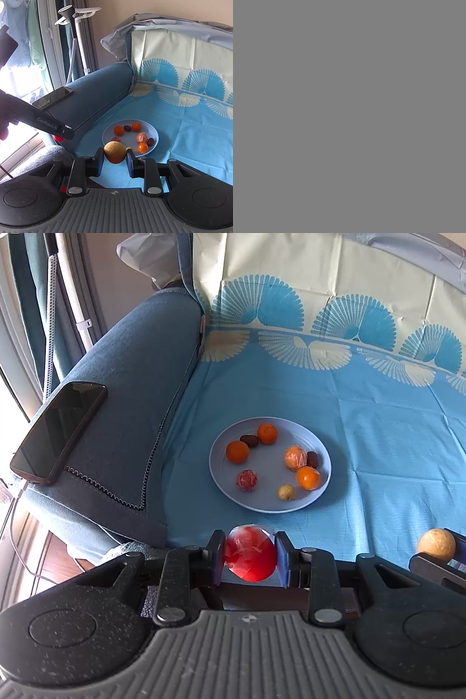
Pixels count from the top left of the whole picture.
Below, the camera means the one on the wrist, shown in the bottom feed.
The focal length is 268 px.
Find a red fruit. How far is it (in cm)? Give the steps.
Pixel: (251, 558)
Edge pixels: (250, 524), (250, 582)
Span in pixels = 582 - 524 = 58 px
Actual span: about 3.2 cm
Distance from the camera = focal length * actual span / span in pixels = 268 * 3.2 / 58 = 14.8 cm
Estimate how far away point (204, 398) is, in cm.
55.6
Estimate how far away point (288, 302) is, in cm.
63.5
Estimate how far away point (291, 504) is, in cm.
39.9
